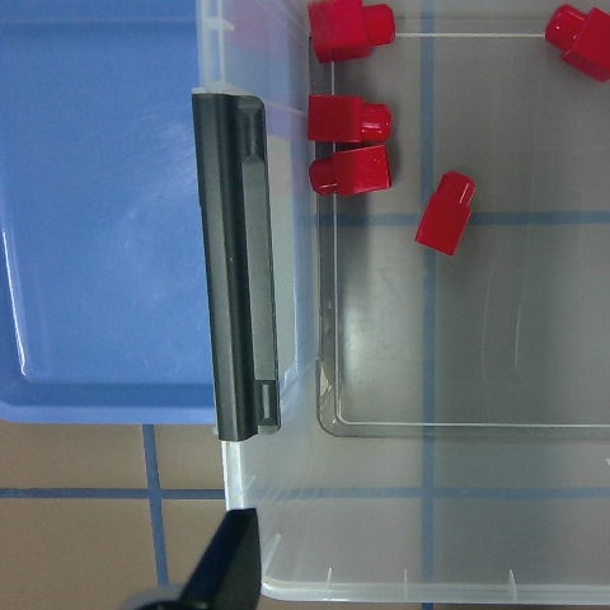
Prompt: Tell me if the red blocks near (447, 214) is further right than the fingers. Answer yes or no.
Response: Yes

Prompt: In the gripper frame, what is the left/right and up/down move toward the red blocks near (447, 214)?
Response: 2.7 centimetres to the right, 9.4 centimetres up

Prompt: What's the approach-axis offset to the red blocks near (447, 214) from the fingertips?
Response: Roughly 27.1 centimetres

